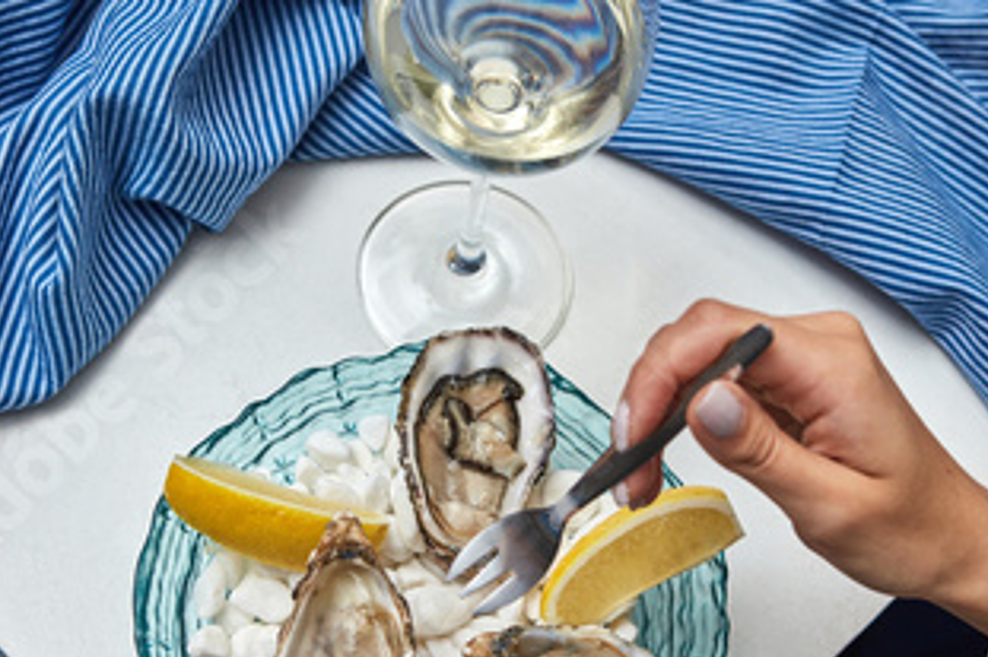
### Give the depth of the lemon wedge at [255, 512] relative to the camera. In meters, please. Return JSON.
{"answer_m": 0.658}

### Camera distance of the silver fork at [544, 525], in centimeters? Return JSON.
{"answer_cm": 68.1}

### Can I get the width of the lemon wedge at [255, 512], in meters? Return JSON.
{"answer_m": 0.026}

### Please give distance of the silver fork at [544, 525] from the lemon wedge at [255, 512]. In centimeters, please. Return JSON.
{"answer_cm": 9.8}

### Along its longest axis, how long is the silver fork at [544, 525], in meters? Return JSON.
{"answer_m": 0.139}

